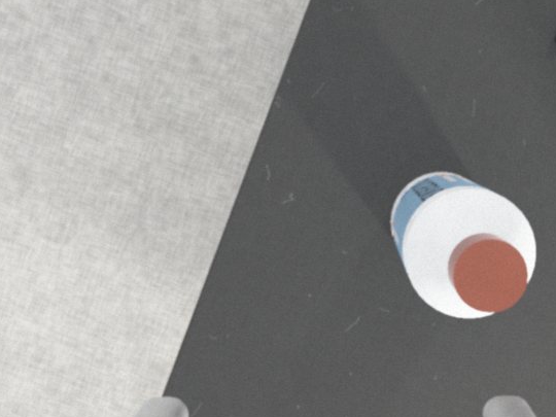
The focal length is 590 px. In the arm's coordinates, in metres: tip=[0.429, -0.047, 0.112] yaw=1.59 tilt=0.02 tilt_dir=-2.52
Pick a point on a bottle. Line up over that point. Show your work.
Bottle: pixel (462, 245)
Where the gripper would land: (342, 246)
Offset right in the picture: about 0.050 m
Offset up in the picture: about 0.026 m
Picture right, in the arm's axes = (cos(yaw), sin(yaw)) = (cos(1.59), sin(1.59)) = (-0.019, 1.000)
Picture up, in the arm's axes = (-sin(yaw), cos(yaw)) = (-1.000, -0.019)
Move = offset right * picture right + offset up * picture up = 0.050 * (-0.019, 1.000) + 0.026 * (-1.000, -0.019) = (-0.027, 0.050) m
Goal = tip + move = (0.429, -0.047) + (-0.027, 0.050) = (0.402, 0.003) m
Distance to move = sqrt((-0.027)^2 + 0.050^2) = 0.057 m
Lined up before moving (within 0.02 m)? 0.057 >= 0.02, so no
